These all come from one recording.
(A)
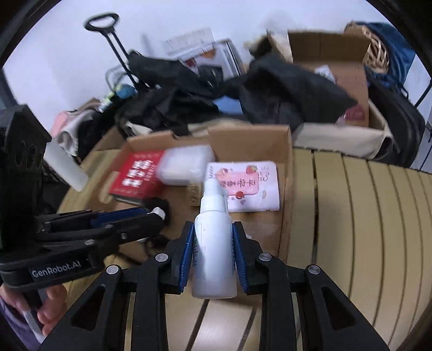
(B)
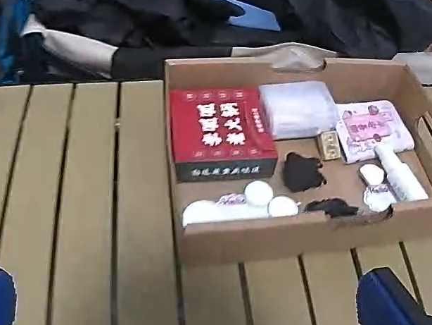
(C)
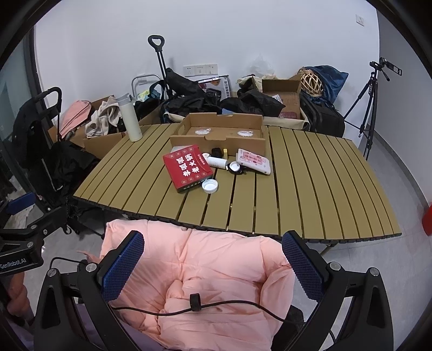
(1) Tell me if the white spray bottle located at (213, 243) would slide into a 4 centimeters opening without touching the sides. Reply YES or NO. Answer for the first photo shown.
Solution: YES
